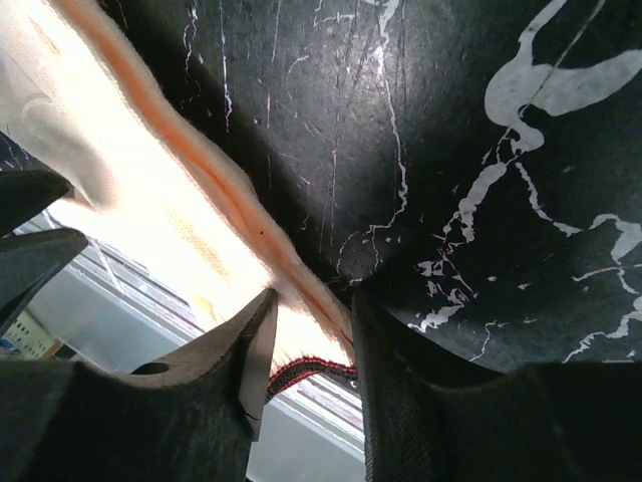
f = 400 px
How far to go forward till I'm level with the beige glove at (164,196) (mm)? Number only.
19

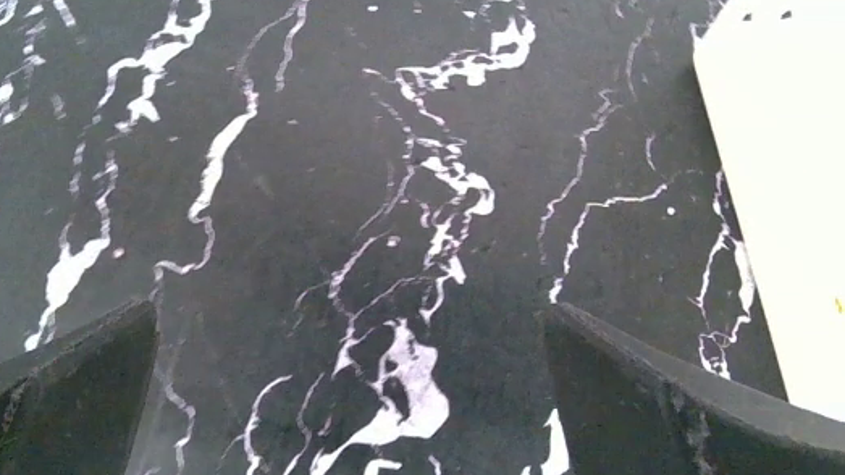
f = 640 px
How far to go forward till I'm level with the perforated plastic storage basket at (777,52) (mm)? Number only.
111

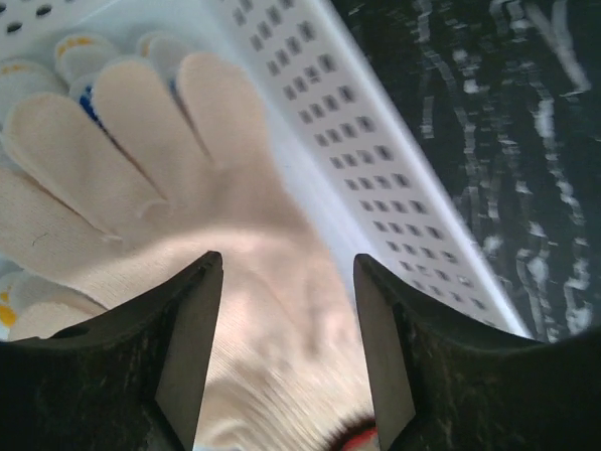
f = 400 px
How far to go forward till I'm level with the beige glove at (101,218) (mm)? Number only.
19

